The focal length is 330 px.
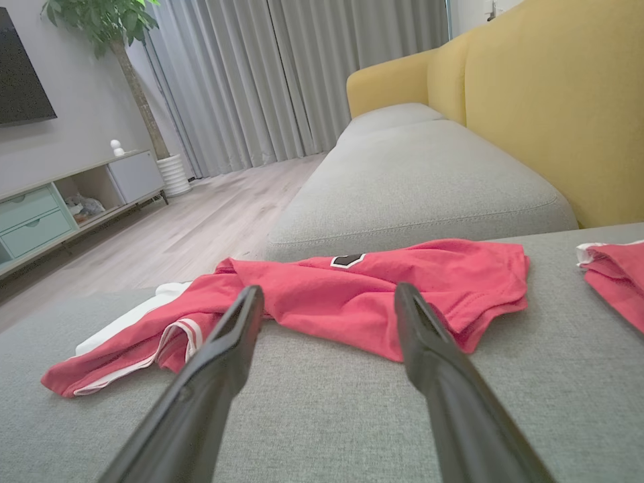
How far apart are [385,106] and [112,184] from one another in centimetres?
213.8

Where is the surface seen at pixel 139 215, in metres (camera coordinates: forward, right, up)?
(2.801, -1.528, 0.214)

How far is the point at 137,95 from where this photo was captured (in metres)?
2.996

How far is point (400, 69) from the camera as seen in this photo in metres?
2.516

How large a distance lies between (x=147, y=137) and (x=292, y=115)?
1424mm

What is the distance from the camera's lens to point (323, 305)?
0.896 feet

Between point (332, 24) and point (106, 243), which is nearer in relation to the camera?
point (106, 243)

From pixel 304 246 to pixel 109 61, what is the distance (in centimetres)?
335.5

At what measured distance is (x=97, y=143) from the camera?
2.706 m

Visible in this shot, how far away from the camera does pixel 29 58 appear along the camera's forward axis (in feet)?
7.450

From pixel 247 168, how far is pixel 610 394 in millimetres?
3878

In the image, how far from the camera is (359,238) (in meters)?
0.580

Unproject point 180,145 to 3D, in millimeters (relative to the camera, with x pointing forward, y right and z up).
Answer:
(3753, -1568, 1053)

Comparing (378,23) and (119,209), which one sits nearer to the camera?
(119,209)

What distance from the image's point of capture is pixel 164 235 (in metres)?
2.091

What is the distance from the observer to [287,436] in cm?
18.6

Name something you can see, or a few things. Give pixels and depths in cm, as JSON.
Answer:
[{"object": "low cabinet", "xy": [29, 215], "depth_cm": 184.7}]

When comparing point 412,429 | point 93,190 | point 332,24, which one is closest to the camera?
point 412,429
